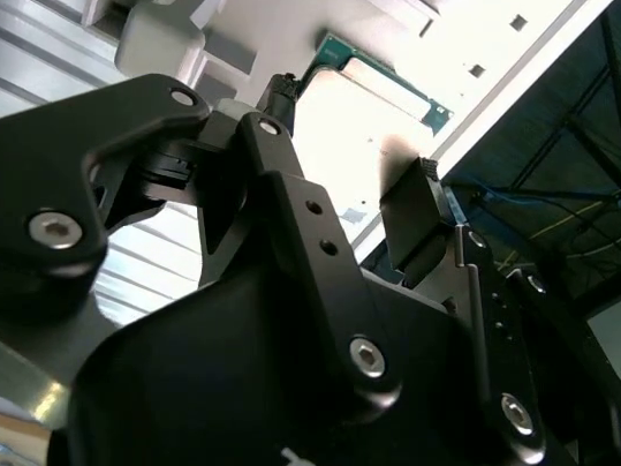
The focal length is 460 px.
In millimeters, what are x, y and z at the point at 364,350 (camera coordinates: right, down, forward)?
(8, 18, 69)

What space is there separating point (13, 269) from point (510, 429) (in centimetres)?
7.6

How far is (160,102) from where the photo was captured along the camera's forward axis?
0.328 feet

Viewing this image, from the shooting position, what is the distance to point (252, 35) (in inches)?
12.16

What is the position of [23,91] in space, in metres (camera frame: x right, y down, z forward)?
(-0.220, -0.108, 0.346)

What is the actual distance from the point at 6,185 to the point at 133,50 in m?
0.136

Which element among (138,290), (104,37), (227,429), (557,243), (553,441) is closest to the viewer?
(227,429)

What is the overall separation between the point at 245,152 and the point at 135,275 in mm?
415

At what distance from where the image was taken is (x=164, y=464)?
5.2 cm

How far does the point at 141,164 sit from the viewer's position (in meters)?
0.101

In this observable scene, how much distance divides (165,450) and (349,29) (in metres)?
0.302

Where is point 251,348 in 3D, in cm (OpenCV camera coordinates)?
(-0.9, 1.8, 7.0)

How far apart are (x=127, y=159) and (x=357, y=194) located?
0.286 ft

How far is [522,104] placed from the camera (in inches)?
46.78

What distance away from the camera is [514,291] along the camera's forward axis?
0.395 ft

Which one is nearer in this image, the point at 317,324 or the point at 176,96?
the point at 317,324

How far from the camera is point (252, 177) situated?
0.098 meters

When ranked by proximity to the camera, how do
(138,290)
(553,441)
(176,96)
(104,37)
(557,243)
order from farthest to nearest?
(557,243), (138,290), (104,37), (176,96), (553,441)

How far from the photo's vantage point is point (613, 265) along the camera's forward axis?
5.039 feet

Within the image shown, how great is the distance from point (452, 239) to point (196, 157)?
0.236ft

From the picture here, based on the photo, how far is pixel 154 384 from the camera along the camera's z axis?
2.30 inches

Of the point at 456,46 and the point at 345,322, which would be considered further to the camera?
the point at 456,46
